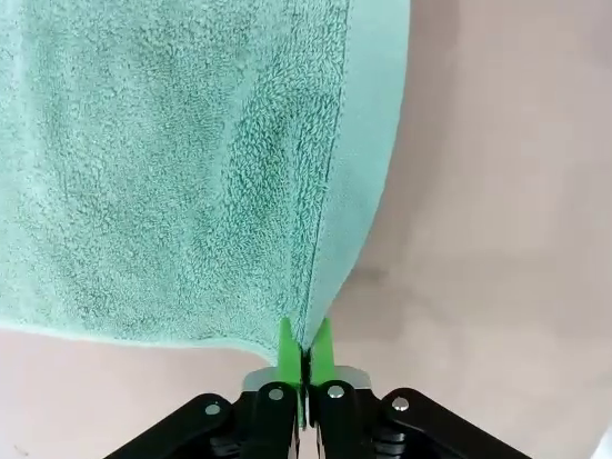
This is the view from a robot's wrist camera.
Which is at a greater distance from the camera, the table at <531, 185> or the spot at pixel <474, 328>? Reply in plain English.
Between the table at <531, 185> and the spot at pixel <474, 328>, the object deeper in the scene is the spot at pixel <474, 328>.
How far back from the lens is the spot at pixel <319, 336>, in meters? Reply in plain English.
From the lens, the spot at pixel <319, 336> is about 0.132 m away.
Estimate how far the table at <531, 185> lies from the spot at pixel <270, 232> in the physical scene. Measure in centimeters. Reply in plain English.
In the real scene, the spot at pixel <270, 232> and the table at <531, 185> are separated by 11.0 cm, point to point.
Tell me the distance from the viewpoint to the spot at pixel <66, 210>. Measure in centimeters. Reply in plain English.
The spot at pixel <66, 210> sits 16.8 cm from the camera.
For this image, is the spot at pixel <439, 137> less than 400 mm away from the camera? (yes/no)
yes
